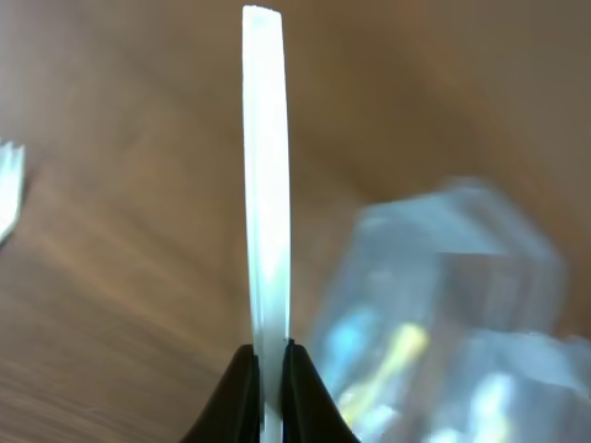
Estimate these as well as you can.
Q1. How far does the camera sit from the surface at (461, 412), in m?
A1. The surface at (461, 412) sits about 0.405 m away.

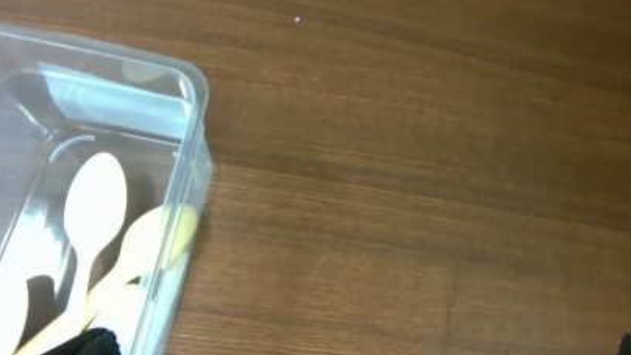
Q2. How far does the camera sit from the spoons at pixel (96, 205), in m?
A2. The spoons at pixel (96, 205) sits about 0.329 m away.

